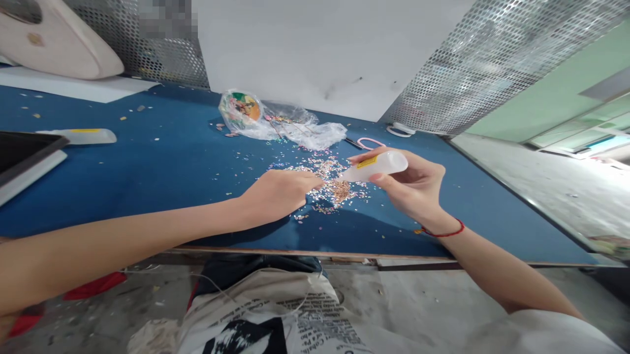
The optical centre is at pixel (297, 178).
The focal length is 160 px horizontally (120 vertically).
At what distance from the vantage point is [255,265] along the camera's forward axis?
371 millimetres

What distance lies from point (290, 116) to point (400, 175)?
0.41 m

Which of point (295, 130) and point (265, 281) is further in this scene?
point (295, 130)

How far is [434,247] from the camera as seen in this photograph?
24.5 cm

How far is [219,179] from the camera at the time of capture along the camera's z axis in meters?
0.26

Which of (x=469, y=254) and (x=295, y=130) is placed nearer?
(x=469, y=254)

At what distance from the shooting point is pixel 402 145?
0.51 metres

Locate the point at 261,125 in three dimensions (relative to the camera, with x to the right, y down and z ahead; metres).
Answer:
(-0.090, -0.177, 0.396)

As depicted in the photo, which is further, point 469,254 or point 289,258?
point 289,258

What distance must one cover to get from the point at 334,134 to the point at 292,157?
5.49 inches

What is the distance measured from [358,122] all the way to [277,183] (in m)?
0.56

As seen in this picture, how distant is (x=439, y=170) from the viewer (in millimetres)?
167

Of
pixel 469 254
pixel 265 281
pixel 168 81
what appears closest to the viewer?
pixel 469 254

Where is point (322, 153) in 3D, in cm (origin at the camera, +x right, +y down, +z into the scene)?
(5.9, -8.0, 37.3)

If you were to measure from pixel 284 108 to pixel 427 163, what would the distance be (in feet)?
1.55

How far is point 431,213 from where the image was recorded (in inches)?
7.15

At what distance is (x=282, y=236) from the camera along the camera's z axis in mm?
208

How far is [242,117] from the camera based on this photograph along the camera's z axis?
0.35 metres

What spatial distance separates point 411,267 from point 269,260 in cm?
124.0

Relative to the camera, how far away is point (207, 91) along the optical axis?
1.732ft

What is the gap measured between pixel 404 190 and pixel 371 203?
12.5cm

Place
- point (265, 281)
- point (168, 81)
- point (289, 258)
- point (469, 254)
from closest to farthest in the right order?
1. point (469, 254)
2. point (265, 281)
3. point (289, 258)
4. point (168, 81)

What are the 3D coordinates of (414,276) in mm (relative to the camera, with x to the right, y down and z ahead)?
(799, 879, 1065)
